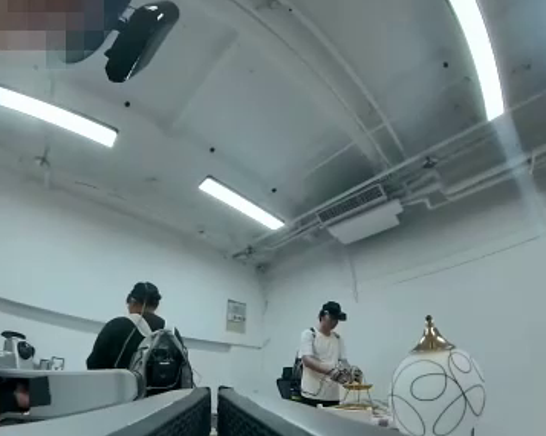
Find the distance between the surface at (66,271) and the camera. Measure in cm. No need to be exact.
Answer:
That's 204 centimeters.
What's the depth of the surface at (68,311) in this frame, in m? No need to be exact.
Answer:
Approximately 1.87 meters.
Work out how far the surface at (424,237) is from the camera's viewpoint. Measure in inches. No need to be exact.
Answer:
120 inches from the camera.
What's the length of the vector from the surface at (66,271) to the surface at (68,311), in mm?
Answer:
Looks like 503 millimeters.
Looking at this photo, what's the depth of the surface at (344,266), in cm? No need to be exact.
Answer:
About 363 centimeters.
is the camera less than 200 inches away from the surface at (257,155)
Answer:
yes
